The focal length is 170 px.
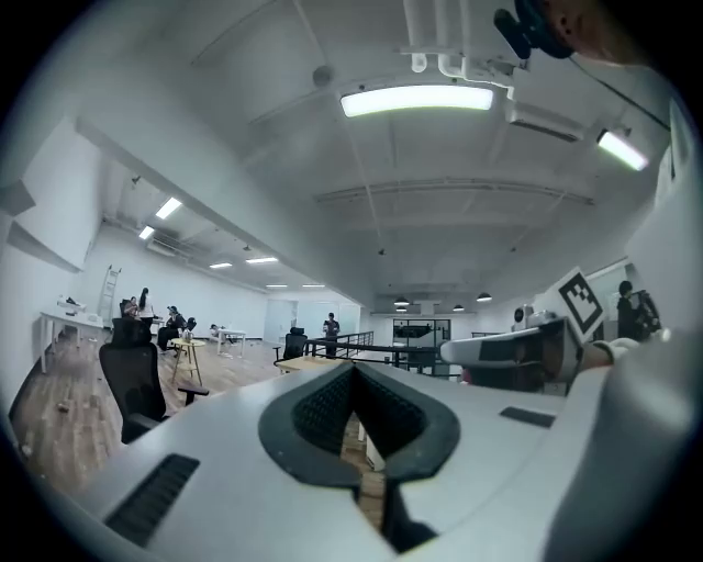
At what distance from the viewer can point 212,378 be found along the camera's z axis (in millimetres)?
2443

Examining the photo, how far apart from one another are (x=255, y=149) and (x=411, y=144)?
191.0cm

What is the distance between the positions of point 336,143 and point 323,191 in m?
0.944

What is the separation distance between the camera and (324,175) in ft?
7.455

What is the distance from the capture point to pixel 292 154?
1.878 meters

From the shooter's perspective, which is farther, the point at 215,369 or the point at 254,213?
the point at 215,369

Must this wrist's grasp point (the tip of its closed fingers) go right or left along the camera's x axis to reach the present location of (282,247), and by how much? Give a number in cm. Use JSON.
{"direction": "left", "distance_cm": 93.8}

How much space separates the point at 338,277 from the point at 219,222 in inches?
111.80

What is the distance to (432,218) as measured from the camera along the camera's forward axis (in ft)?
10.423

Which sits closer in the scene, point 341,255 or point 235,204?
point 235,204

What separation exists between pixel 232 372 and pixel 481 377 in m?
4.530

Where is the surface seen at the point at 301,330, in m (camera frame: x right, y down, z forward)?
(-1.170, 1.159, 3.704)

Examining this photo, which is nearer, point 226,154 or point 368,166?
point 226,154

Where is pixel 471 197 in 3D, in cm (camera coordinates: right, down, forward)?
(218.4, -154.1, 244.2)

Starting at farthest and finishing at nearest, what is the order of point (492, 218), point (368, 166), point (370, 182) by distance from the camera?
point (492, 218)
point (370, 182)
point (368, 166)

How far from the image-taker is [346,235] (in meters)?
4.067

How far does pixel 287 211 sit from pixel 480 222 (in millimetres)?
3893

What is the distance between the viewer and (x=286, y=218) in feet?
7.110

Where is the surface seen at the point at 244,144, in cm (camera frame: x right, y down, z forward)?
(-116.6, -149.8, 130.9)

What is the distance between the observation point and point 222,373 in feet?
9.179

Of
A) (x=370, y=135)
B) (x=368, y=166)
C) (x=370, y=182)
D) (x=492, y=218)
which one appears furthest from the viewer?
(x=492, y=218)

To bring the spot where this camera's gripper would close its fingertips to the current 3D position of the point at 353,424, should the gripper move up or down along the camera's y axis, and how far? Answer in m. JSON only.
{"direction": "down", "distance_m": 1.829}

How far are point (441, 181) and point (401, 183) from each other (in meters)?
0.634

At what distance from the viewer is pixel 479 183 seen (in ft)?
6.777

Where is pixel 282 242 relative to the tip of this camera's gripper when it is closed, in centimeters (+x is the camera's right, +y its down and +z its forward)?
(-93.6, -58.8, 200.6)

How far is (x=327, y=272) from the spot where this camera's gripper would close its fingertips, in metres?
3.362

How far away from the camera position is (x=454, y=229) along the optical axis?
3428 mm
